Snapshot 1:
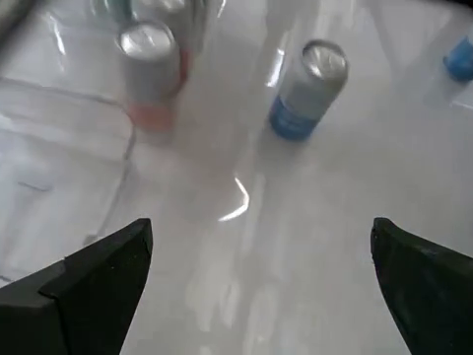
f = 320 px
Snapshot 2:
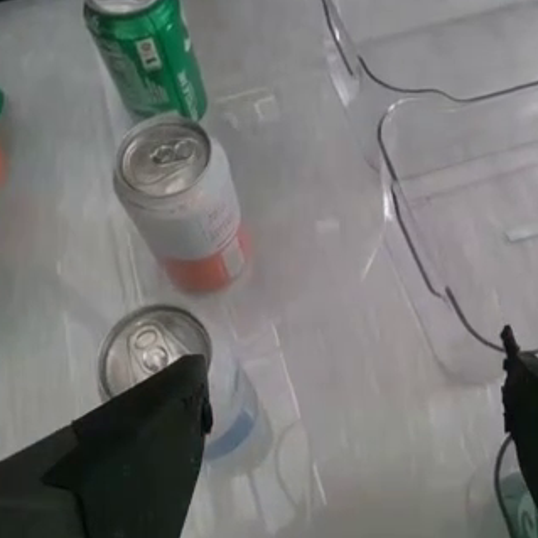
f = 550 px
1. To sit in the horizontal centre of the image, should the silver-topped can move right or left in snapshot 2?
right
